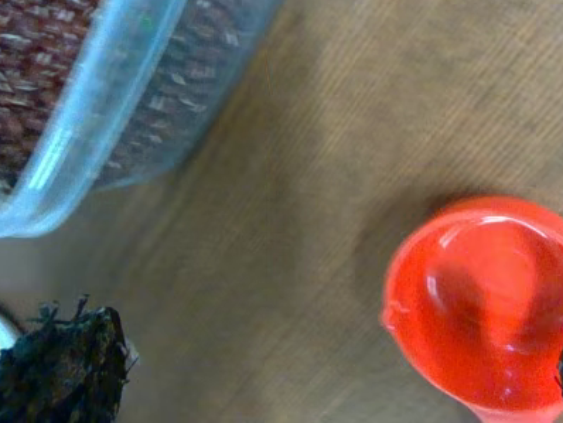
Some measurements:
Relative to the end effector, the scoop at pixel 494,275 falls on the right.
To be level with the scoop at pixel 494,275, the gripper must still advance 0.05m.
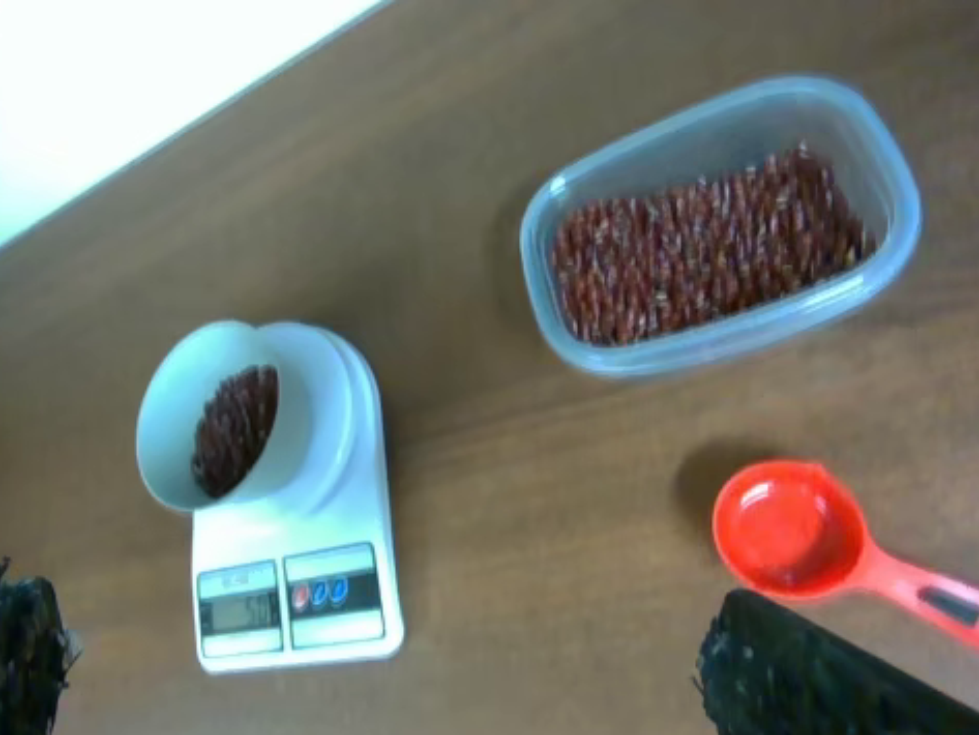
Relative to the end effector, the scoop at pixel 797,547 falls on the right.
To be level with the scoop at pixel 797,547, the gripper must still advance 0.18m.
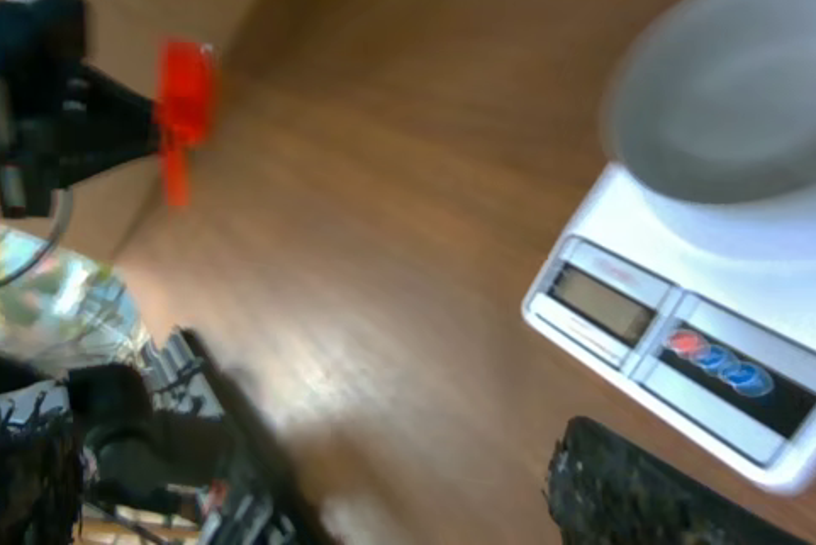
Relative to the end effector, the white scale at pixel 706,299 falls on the right.
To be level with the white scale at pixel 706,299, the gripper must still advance 0.17m.
